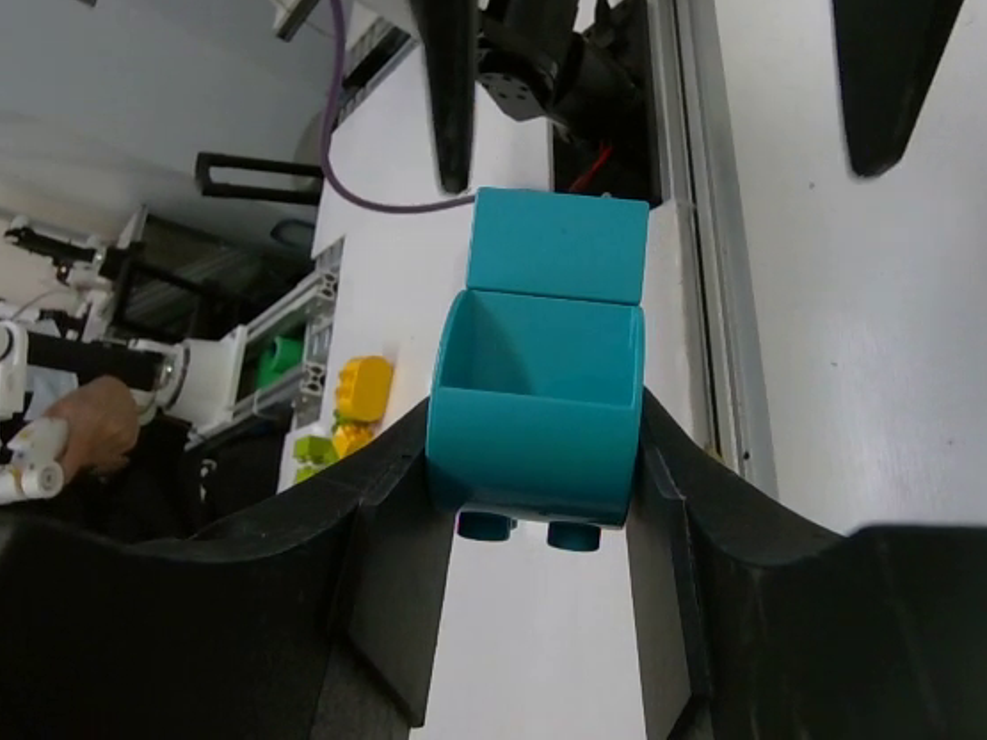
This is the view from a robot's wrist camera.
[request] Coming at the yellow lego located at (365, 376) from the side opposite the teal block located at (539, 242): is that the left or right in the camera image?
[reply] left
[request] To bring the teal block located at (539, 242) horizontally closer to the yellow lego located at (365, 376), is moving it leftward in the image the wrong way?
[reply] no
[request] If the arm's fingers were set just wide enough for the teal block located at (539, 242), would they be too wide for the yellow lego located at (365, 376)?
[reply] no
